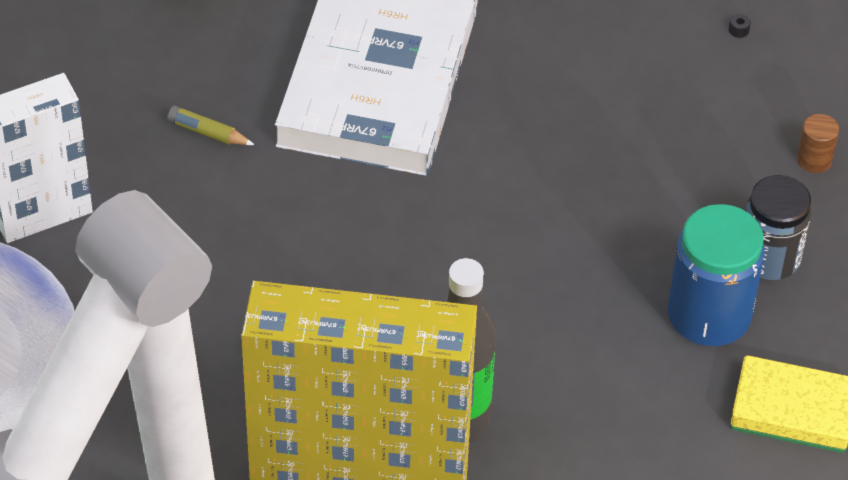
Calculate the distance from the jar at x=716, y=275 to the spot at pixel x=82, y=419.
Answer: 0.77 m
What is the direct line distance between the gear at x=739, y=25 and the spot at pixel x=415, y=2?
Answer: 0.34 m
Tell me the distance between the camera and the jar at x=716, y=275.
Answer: 2.55 m
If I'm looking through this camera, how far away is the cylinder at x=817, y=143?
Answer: 2.73 m
